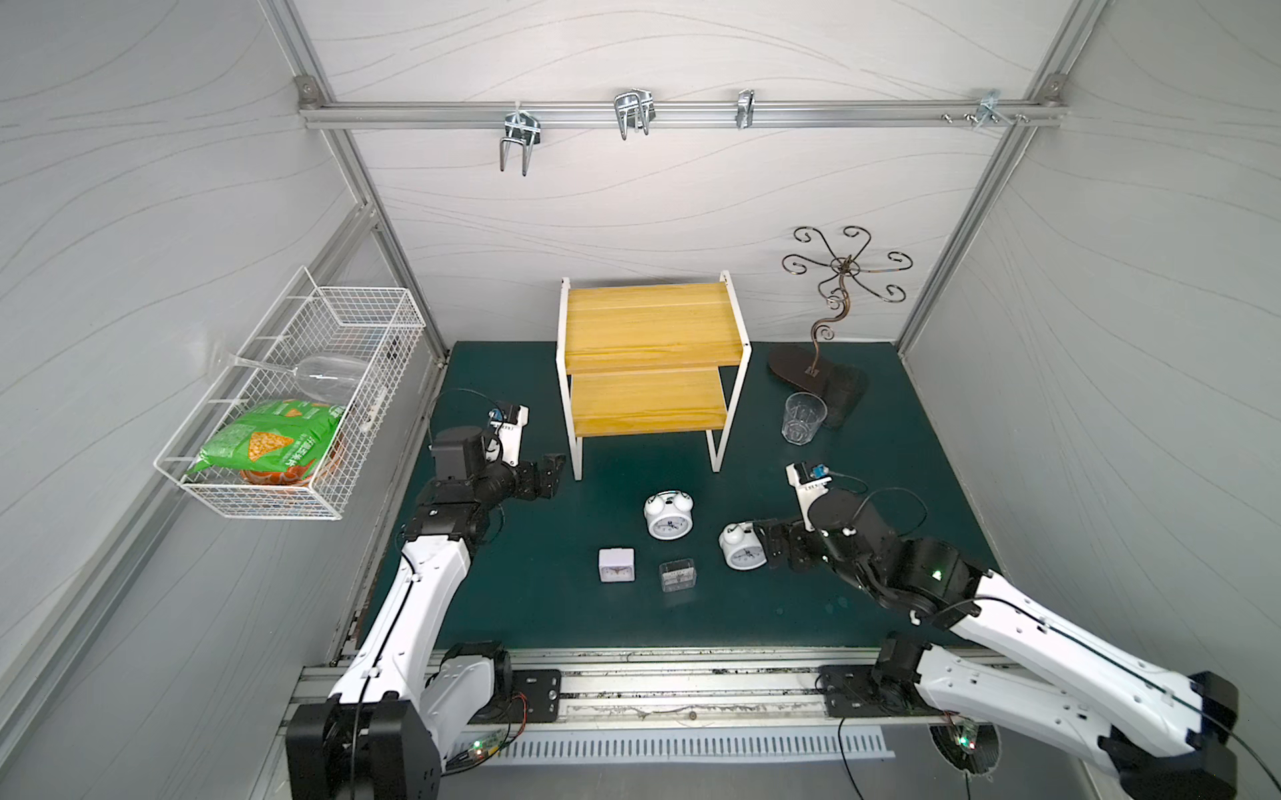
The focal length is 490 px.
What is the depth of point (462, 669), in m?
0.60
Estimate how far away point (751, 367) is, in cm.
76.5
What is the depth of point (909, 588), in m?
0.50
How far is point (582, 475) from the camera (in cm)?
100.0
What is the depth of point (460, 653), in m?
0.65
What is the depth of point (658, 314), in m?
0.82
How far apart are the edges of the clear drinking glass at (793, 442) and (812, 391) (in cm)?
11.7
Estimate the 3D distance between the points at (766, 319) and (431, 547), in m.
0.90
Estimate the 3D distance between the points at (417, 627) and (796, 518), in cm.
47.0
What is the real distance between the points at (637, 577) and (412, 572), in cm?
44.2
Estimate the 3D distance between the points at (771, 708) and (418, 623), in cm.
55.4
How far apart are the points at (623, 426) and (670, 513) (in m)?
0.17
